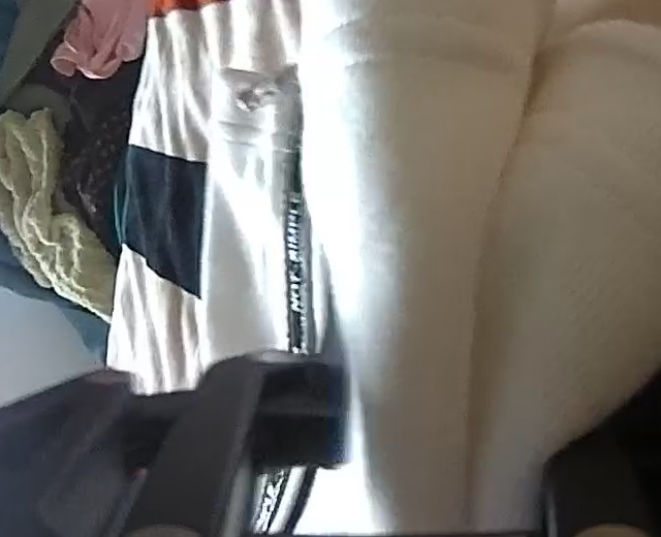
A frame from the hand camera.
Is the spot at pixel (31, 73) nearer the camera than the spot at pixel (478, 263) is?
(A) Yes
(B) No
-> B
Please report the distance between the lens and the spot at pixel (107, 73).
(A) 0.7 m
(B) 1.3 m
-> B
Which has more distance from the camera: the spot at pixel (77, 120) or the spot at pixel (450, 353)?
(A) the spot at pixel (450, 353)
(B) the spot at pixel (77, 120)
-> B
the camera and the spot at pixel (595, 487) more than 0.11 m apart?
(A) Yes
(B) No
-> B
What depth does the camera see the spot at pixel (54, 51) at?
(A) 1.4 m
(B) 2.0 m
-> A
